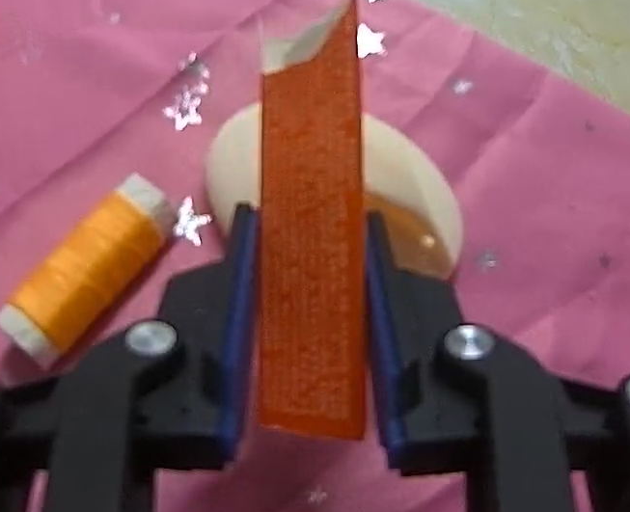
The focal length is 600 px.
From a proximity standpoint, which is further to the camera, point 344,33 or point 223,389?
point 344,33

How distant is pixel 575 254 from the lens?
17.6 centimetres

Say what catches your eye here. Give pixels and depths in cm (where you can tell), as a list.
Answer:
- orange thread spool (89, 258)
- cream oval brush (417, 191): 15.7 cm

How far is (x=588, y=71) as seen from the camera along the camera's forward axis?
1299mm

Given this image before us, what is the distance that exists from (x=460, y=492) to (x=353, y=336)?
0.067 metres

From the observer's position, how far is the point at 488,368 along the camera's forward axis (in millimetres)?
78

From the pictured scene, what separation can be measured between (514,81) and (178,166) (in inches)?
4.95

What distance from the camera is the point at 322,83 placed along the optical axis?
111 mm

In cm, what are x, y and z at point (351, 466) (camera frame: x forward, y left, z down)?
(14.3, -0.9, 5.3)

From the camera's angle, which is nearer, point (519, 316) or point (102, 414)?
point (102, 414)

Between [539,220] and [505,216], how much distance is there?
0.012 meters

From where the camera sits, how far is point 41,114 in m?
0.175

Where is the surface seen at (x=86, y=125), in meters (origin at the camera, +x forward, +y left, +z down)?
(0.175, 0.073, -0.039)

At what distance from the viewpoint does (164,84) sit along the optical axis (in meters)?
0.186

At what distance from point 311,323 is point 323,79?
0.046 metres

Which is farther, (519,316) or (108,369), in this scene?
(519,316)

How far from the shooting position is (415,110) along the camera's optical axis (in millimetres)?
194

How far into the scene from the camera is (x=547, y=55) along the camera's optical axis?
1309mm
